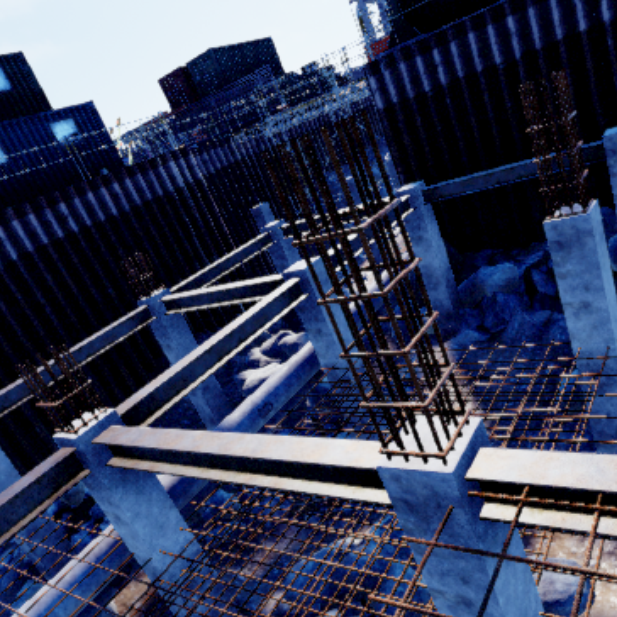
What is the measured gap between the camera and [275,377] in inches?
491

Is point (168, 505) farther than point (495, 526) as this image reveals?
Yes

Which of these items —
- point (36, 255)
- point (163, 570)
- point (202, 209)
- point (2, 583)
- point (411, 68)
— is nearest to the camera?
point (163, 570)

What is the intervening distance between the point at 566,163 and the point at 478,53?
408 centimetres

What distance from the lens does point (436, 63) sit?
47.2ft

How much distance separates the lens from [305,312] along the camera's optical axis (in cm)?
1072

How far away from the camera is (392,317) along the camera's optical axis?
3.20 meters

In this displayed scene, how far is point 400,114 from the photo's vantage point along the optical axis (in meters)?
15.6

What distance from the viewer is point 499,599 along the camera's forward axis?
3789 millimetres

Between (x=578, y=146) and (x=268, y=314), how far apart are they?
5544mm

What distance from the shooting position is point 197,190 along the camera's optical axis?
21047 mm

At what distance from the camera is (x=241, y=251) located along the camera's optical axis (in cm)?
1625

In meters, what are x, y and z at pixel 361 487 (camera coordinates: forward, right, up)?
(4.48, 0.46, -1.52)

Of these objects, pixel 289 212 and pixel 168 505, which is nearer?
pixel 289 212

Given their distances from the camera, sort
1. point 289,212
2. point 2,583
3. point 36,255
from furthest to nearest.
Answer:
point 36,255
point 2,583
point 289,212

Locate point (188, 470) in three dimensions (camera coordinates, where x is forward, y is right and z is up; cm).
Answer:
(594, -128, -178)

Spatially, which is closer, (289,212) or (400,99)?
(289,212)

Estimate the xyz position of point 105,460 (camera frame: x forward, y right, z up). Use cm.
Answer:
(696, -253, -193)

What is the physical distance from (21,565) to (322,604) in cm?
743

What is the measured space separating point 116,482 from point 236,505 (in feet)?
15.6

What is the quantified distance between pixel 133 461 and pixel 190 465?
3.57 feet

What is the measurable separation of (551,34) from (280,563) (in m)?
13.2

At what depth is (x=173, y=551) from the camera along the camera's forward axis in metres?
7.51
